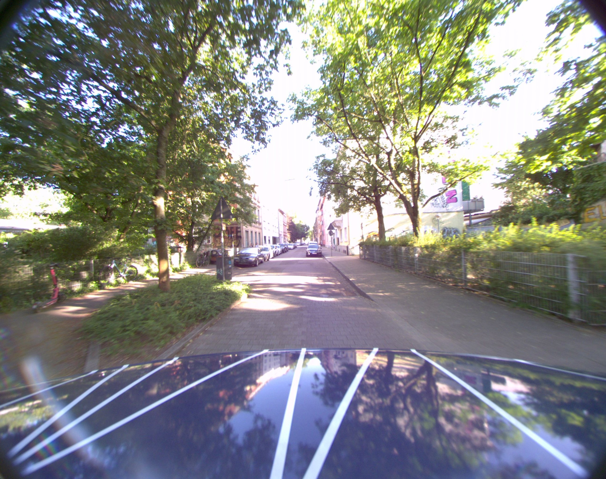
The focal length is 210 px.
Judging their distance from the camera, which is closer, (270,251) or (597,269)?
(597,269)

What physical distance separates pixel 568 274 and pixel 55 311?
11599mm

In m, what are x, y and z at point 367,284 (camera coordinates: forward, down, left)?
(8.07, 1.62, -2.40)

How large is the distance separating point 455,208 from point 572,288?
21.0m

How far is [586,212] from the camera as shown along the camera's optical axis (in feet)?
37.0

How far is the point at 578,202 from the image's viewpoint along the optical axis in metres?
11.5

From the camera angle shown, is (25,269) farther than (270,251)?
No

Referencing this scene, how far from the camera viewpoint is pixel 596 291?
3213 millimetres

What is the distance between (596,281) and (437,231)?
19.7 meters

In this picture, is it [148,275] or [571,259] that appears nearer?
[571,259]

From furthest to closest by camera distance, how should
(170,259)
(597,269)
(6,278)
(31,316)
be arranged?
(170,259)
(6,278)
(31,316)
(597,269)

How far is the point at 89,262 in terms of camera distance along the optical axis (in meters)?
8.67

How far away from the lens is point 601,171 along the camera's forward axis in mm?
10800

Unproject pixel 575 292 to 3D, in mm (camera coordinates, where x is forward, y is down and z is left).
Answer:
(3328, 789, -4241)

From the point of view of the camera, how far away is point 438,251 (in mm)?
6920

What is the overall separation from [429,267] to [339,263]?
27.1 feet

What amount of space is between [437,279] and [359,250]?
989 cm

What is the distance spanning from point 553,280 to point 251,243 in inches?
1087

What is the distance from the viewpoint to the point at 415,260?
837 cm

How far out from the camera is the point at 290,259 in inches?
842

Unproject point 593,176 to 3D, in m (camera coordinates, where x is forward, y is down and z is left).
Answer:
(11.15, -3.40, -15.15)

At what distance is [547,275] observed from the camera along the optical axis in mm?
3815

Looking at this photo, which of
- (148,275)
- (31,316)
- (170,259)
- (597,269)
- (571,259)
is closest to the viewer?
(597,269)
